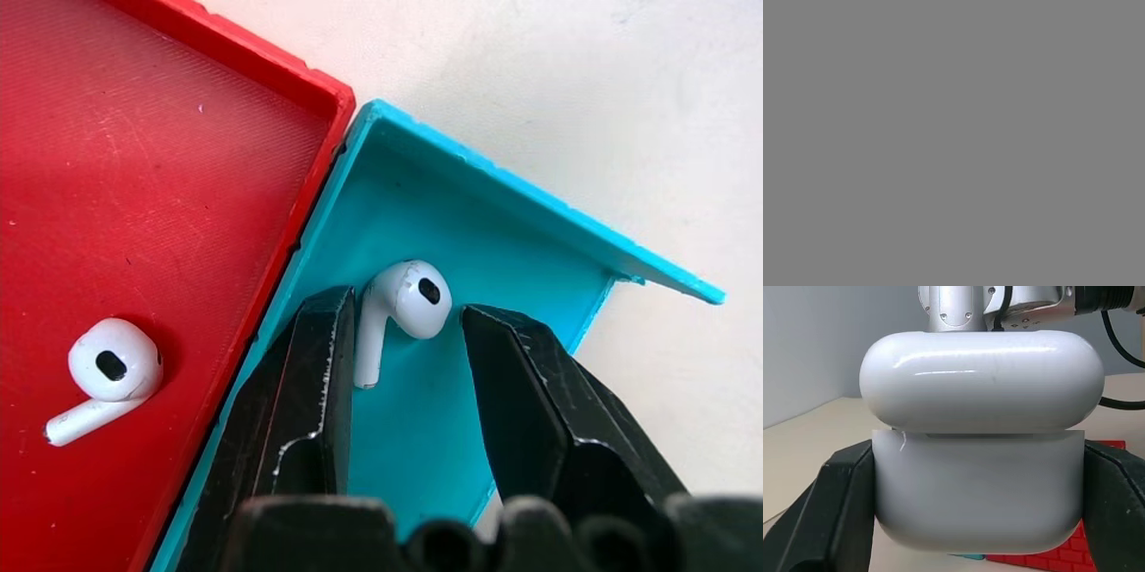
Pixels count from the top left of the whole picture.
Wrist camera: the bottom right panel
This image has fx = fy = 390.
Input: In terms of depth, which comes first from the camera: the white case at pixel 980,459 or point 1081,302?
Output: the white case at pixel 980,459
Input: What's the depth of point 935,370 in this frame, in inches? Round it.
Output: 3 in
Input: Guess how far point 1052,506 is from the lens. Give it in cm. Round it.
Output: 9 cm
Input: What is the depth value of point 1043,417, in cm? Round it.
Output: 8 cm
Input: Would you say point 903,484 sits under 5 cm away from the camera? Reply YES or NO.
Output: NO
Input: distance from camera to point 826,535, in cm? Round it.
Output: 6 cm
